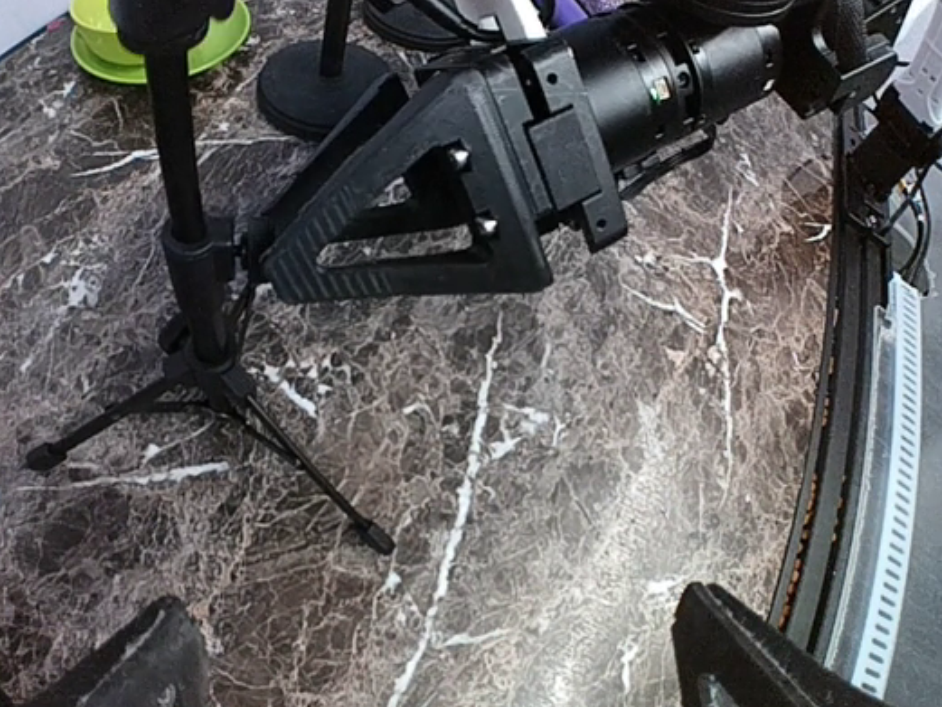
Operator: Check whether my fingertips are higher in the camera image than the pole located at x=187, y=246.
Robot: No.
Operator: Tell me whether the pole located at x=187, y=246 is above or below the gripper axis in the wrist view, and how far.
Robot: Roughly 27 mm up.
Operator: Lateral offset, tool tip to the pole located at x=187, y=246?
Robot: 80 mm to the left, approximately.
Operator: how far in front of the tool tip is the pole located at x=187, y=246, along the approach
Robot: 115 mm forward.
